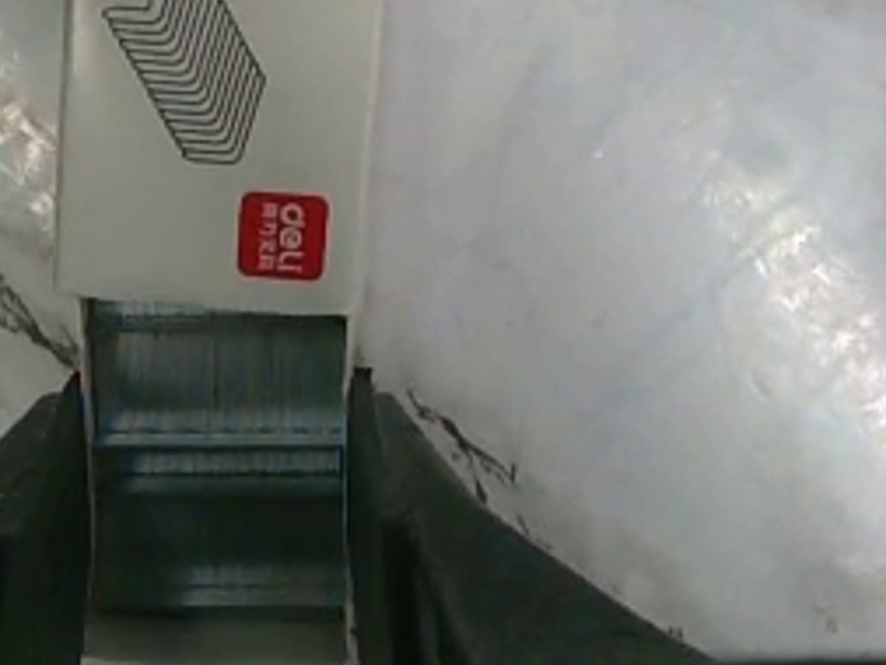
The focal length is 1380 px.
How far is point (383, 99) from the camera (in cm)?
14.8
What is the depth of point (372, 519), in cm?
11.1
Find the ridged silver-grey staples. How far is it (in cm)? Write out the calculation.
Position in the image: (215, 470)
Edge pixels: (215, 313), (215, 621)
Size in the image = 621 - 313 = 308 px
Actual size ≈ 3.3 cm
Distance = focal length * actual size / size in the image = 1380 * 3.3 / 308 = 14.8 cm
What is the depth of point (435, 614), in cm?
8.7
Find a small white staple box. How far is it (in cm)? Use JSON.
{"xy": [225, 15], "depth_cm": 13.1}
